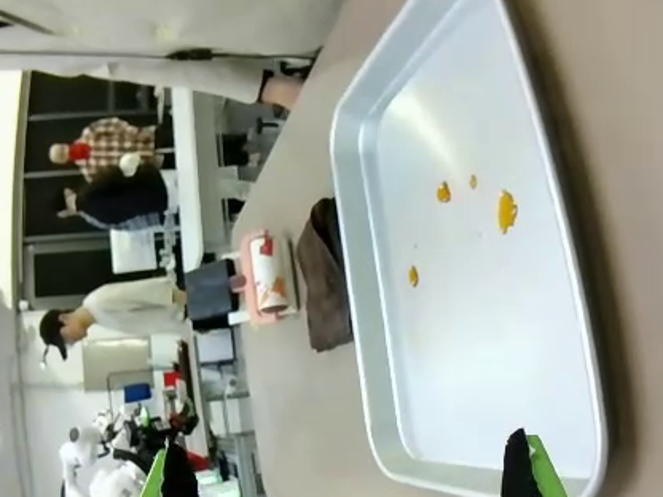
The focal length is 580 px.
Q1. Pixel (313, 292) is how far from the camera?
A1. 71 cm

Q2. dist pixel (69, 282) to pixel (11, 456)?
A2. 190 cm

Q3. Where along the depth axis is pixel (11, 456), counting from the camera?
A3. 473 cm

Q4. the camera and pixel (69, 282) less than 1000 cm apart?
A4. Yes

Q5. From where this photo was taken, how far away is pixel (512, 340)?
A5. 36 cm

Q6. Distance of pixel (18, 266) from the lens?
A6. 546 cm

